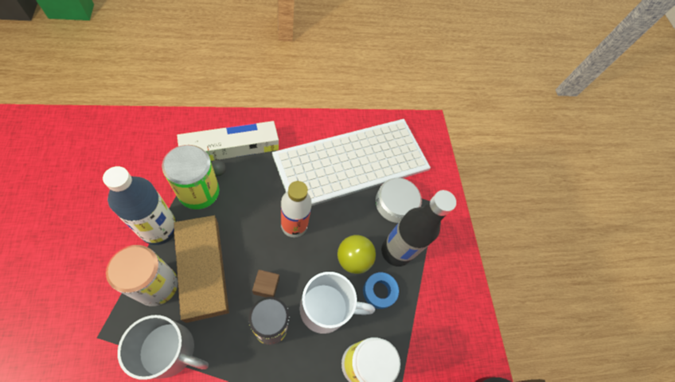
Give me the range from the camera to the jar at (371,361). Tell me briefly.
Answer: The jar at (371,361) sits about 49.5 cm away.
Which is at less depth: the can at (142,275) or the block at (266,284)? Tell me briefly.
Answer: The can is nearer the lens.
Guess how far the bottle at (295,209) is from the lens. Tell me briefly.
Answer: About 58.3 cm from the camera.
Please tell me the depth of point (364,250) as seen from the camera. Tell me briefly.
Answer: Maybe 62.6 cm.
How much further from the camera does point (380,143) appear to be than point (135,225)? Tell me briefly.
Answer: Just about 22.8 cm.
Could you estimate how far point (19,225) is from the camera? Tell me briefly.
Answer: The camera is 63.0 cm from point (19,225).
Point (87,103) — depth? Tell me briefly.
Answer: 162.6 cm, roughly.
